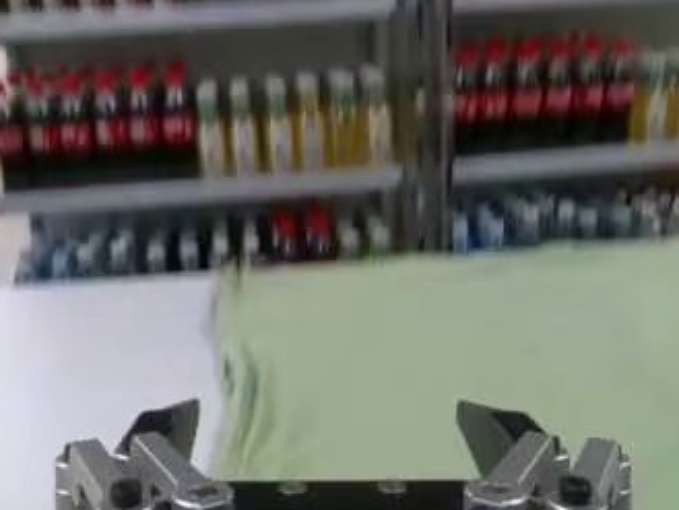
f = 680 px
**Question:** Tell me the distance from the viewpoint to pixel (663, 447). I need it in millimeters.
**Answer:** Somewhere near 327 millimeters.

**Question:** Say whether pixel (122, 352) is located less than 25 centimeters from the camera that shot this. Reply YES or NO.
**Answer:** NO

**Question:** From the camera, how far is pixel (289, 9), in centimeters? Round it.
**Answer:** Somewhere near 104 centimeters.

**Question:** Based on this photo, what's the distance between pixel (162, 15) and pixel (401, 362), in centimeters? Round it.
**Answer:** My estimate is 86 centimeters.

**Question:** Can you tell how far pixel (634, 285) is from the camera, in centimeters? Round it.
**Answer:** Around 47 centimeters.

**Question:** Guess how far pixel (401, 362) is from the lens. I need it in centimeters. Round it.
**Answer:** Close to 40 centimeters.

